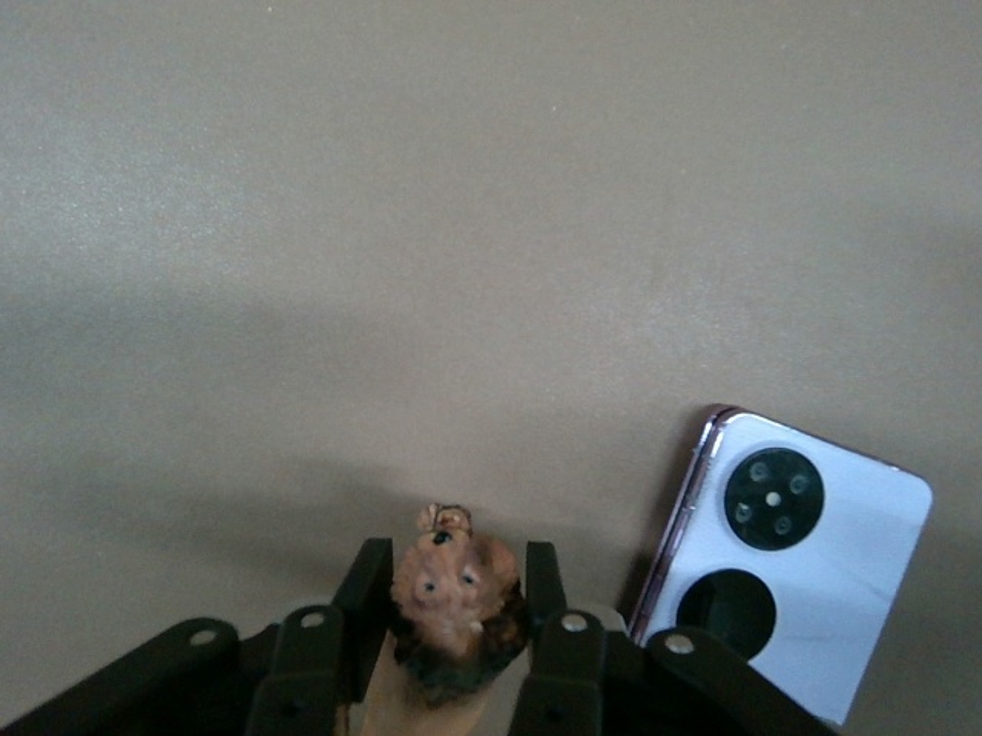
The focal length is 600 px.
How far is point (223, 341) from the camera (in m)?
0.18
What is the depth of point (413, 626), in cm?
12.7
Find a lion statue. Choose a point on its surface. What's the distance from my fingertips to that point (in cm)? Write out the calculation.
Where the fingertips would meet: pixel (458, 599), depth ≈ 16.4 cm
Lion statue: pixel (453, 598), depth ≈ 12.5 cm
Ahead = object depth - fingertip depth = 12.5 - 16.4 = -3.9 cm
Right of the fingertips ≈ 0.1 cm
Down from the fingertips ≈ -1.5 cm
Straight-line distance = sqrt(ahead^2 + right^2 + down^2) = sqrt((-3.9)^2 + 0.1^2 + (-1.5)^2) = 4.2 cm
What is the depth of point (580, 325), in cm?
18.7
